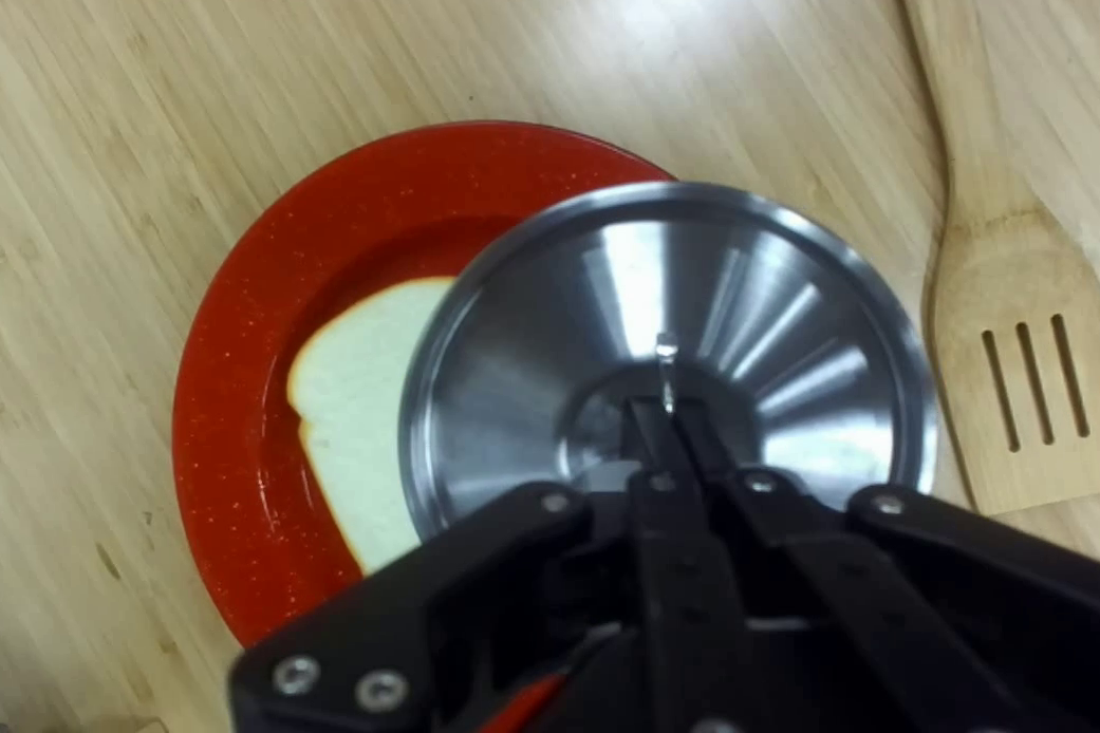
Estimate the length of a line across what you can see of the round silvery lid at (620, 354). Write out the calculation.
Physical span ≈ 11.2 cm
Edge pixels: (408, 371), (916, 331)
Apparent span = √((916 - 408)² + (371 - 331)²) = 510 px
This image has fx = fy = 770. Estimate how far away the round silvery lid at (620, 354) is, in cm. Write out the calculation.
Depth = focal length × physical span / apparent span = 770 × 11.2 / 510 = 16.9 cm
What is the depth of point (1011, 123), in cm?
28.6
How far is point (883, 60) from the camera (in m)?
0.290
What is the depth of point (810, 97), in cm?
29.5
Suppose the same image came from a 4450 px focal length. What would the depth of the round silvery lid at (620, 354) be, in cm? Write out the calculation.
Depth = focal length × physical span / apparent span = 4450 × 11.2 / 510 = 97.7 cm
